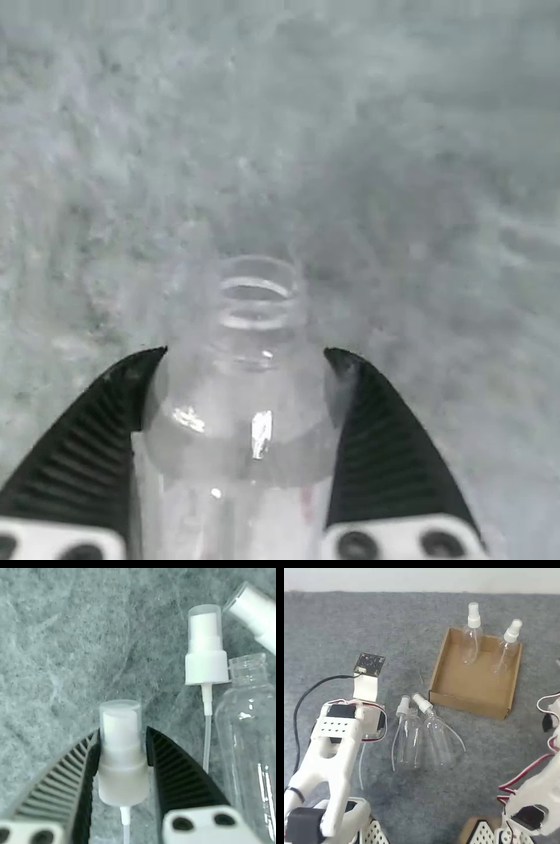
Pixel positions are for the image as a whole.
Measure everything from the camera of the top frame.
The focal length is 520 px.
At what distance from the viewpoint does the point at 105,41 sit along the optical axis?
0.369 feet

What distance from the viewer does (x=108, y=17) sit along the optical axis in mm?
111

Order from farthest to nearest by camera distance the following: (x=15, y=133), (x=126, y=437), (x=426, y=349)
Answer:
1. (x=426, y=349)
2. (x=15, y=133)
3. (x=126, y=437)

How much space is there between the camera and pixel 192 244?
0.130m

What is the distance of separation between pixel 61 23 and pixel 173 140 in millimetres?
32

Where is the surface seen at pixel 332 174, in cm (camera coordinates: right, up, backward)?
(1.2, 2.4, -12.2)

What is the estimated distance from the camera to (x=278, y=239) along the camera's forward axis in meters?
0.129

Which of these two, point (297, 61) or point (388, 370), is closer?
point (297, 61)

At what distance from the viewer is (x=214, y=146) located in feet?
0.395

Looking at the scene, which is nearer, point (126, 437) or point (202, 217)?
point (126, 437)

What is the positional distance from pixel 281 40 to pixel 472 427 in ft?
0.379

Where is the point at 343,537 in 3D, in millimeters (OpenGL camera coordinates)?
(9, -38, -78)

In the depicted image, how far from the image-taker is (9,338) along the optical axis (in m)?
0.144

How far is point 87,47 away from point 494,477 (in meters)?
0.160

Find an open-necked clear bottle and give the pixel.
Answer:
(251, 351)

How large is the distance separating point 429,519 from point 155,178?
0.091 metres

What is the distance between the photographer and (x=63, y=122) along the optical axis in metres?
0.119

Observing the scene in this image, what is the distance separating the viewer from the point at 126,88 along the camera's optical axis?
11.7 centimetres
